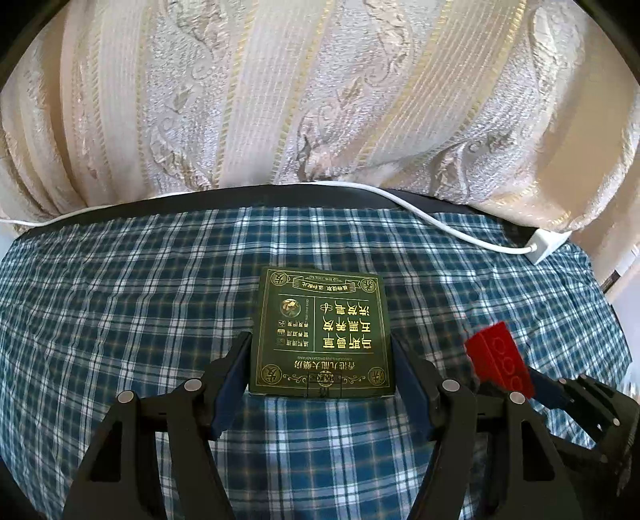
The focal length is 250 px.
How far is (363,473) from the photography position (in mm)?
108

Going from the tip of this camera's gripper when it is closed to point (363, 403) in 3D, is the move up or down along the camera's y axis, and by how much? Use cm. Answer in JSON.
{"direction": "down", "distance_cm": 4.9}

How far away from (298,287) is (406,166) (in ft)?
0.712

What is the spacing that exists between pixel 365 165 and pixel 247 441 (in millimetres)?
272

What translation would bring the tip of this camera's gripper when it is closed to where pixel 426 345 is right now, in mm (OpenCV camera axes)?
(79, 21, 37)

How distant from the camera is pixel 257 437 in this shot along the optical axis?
0.118 m

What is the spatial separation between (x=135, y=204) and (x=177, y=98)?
159mm

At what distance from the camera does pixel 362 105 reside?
7.87 inches

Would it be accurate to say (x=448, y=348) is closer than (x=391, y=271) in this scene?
Yes

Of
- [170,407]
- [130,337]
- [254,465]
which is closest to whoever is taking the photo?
[170,407]

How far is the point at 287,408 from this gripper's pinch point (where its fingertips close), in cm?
5.3

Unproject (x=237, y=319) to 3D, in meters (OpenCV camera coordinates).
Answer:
(-0.061, 0.035, 0.169)

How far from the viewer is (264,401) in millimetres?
134

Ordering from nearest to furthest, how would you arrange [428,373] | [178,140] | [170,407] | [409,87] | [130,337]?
1. [170,407]
2. [428,373]
3. [130,337]
4. [409,87]
5. [178,140]

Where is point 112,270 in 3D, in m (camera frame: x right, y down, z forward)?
(-0.211, 0.000, 0.182)

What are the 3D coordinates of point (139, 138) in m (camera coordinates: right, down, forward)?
(-0.200, -0.146, 0.186)

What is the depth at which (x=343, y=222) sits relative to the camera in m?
0.250

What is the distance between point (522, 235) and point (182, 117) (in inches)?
18.45

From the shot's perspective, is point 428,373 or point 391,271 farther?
point 391,271

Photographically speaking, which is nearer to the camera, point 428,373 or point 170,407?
point 170,407

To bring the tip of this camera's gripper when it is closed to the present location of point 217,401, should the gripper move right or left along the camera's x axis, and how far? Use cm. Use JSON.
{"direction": "left", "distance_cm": 3.4}

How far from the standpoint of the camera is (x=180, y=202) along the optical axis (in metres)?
0.256

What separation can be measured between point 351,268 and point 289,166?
0.138 meters

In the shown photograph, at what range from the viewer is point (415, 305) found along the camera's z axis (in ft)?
0.627

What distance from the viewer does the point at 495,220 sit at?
0.949ft

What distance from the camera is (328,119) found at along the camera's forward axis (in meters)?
0.210

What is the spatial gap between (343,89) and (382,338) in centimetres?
21.7
